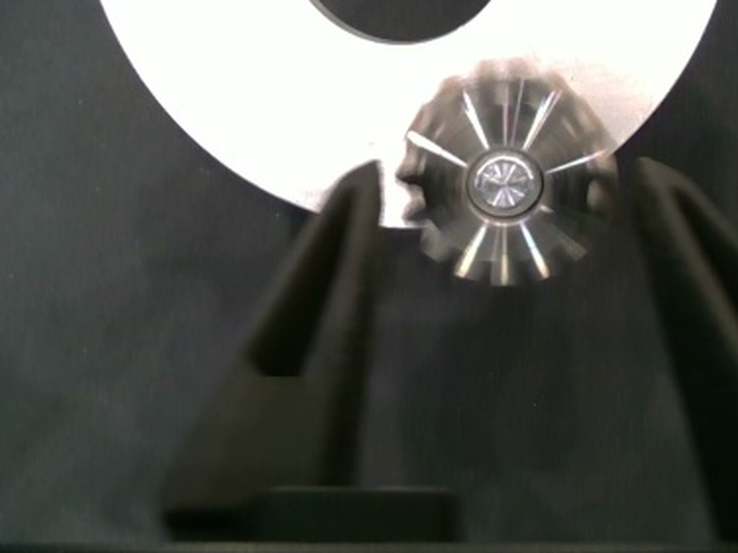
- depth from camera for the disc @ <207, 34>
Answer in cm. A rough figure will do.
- I'd say 14 centimeters.
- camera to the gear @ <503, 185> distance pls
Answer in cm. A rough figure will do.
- Approximately 11 centimeters.
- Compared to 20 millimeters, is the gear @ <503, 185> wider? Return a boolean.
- true
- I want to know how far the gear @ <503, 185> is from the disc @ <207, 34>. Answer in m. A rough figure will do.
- Best guess: 0.08 meters.
